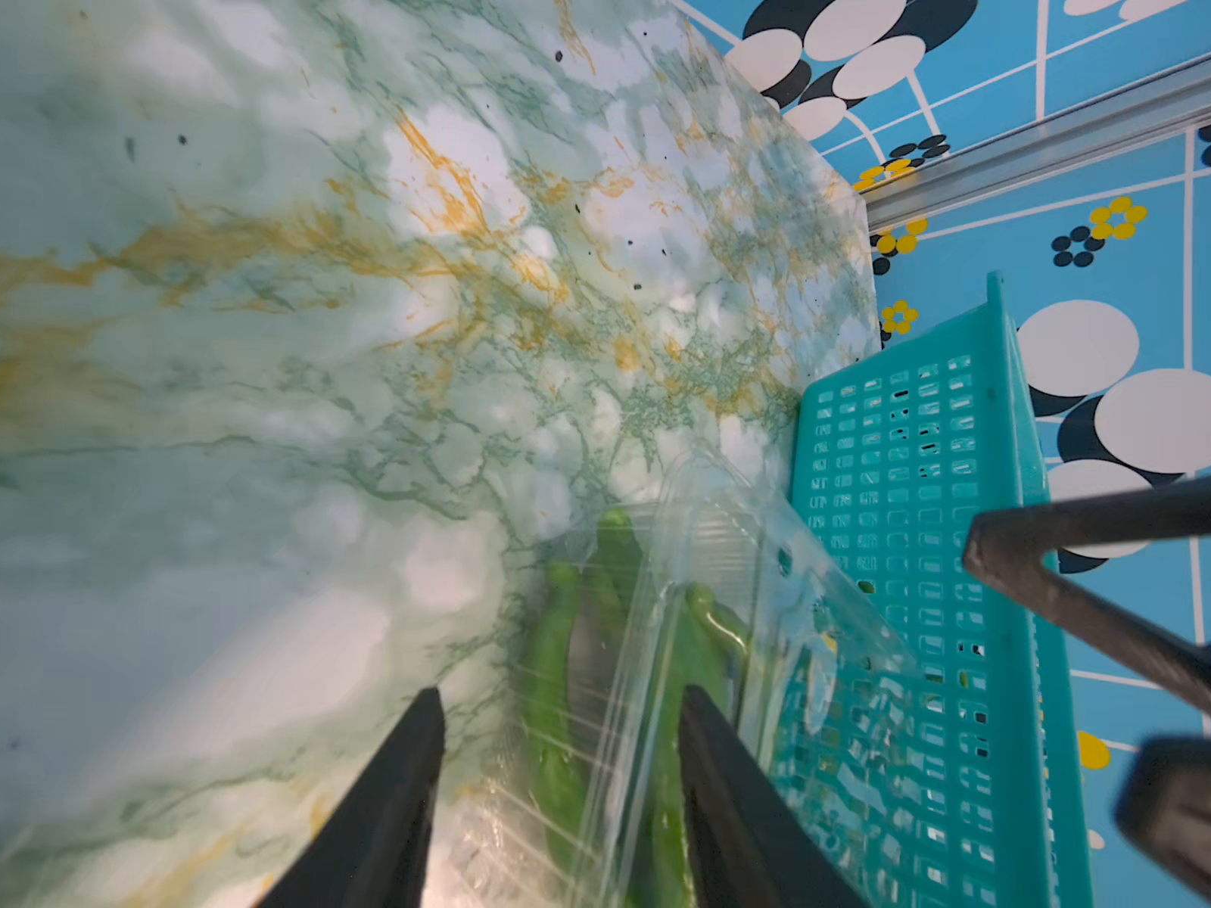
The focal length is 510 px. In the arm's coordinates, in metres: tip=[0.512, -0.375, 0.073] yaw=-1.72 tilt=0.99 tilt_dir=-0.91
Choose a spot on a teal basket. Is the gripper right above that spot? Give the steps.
Teal basket: at (918, 449)
Spot straight below the gripper: (409, 666)
Gap right in the picture ≈ 0.227 m
Gap up in the picture ≈ 0.065 m
Picture right, in the arm's axes = (cos(yaw), sin(yaw)) = (cos(-1.72), sin(-1.72)) = (-0.149, -0.989)
Picture up, in the arm's axes = (-sin(yaw), cos(yaw)) = (0.989, -0.149)
Move = gap right × picture right + gap up × picture up = 0.227 × (-0.149, -0.989) + 0.065 × (0.989, -0.149) = (0.030, -0.234) m
Goal = tip + move = (0.512, -0.375) + (0.030, -0.234) = (0.542, -0.609) m
Length of the move = √(0.030² + (-0.234)²) = 0.236 m
Lined up (within 0.02 m)? 0.236 ≥ 0.02, so no
